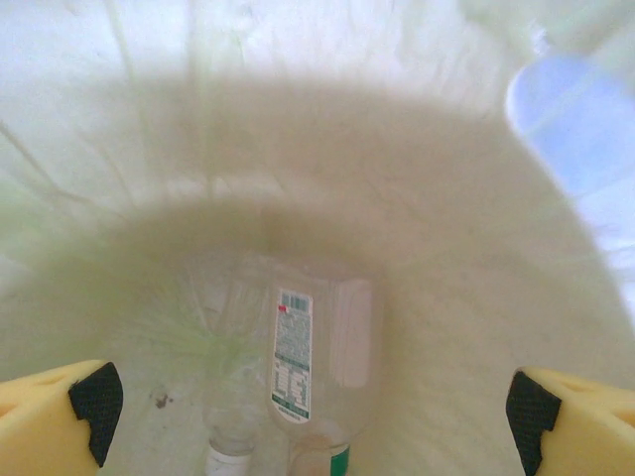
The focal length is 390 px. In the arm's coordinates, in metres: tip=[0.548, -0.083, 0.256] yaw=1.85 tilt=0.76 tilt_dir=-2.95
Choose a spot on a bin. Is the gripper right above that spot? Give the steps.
Bin: pixel (299, 130)
Where the gripper would land: (289, 369)
Gap right in the picture ≈ -0.003 m
Gap up in the picture ≈ 0.099 m
Picture right, in the arm's axes = (cos(yaw), sin(yaw)) = (cos(1.85), sin(1.85)) = (-0.276, 0.961)
Picture up, in the arm's axes = (-sin(yaw), cos(yaw)) = (-0.961, -0.276)
Move = gap right * picture right + gap up * picture up = -0.003 * (-0.276, 0.961) + 0.099 * (-0.961, -0.276) = (-0.094, -0.030) m
Goal = tip + move = (0.548, -0.083) + (-0.094, -0.030) = (0.454, -0.113) m
Distance to move = sqrt((-0.094)^2 + (-0.030)^2) = 0.099 m
Lined up (within 0.02 m)? 0.099 >= 0.02, so no
